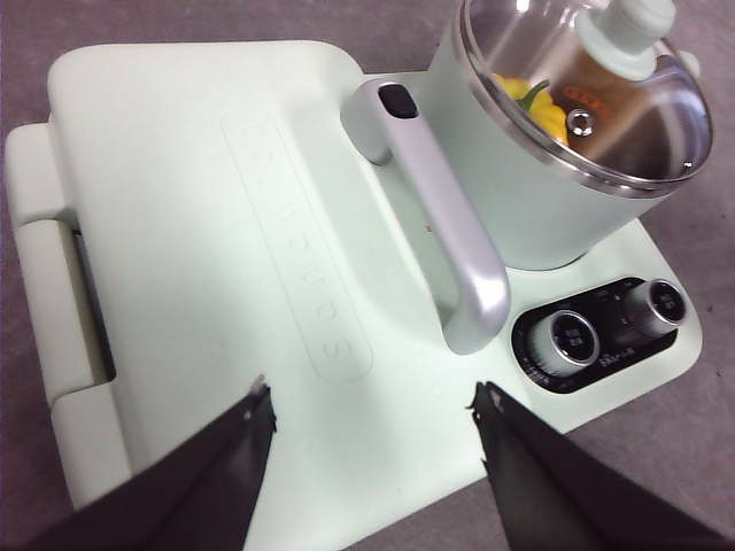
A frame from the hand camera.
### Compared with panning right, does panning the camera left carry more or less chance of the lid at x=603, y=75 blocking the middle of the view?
less

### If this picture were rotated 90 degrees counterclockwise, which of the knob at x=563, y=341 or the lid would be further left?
the lid

